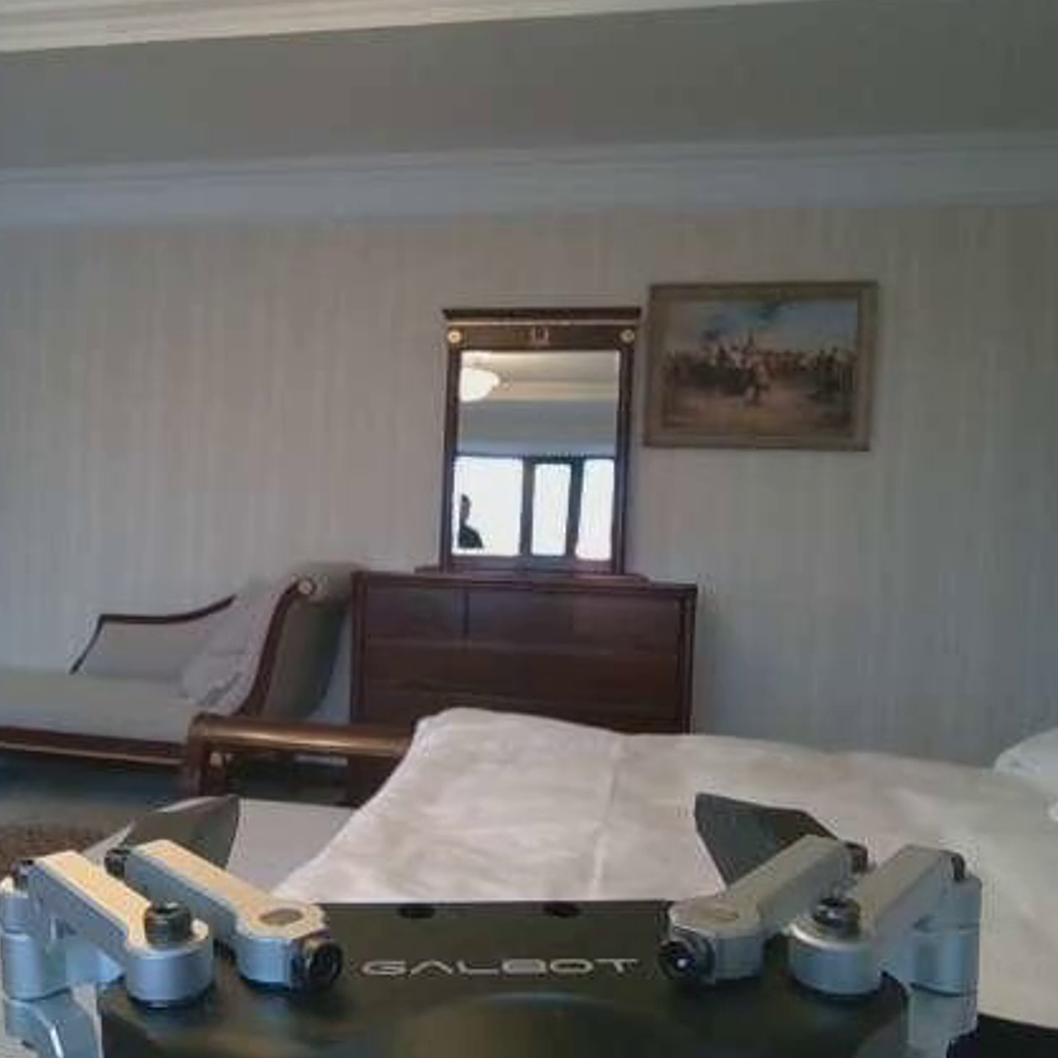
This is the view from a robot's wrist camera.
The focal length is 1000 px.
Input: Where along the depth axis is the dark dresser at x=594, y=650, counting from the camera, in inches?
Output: 129.6 inches, roughly.
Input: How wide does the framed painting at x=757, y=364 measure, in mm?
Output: I'd put it at 788 millimeters.
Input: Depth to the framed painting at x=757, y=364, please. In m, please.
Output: Close to 3.613 meters.
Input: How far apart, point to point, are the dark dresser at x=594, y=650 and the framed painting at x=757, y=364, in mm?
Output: It's about 1245 millimeters.
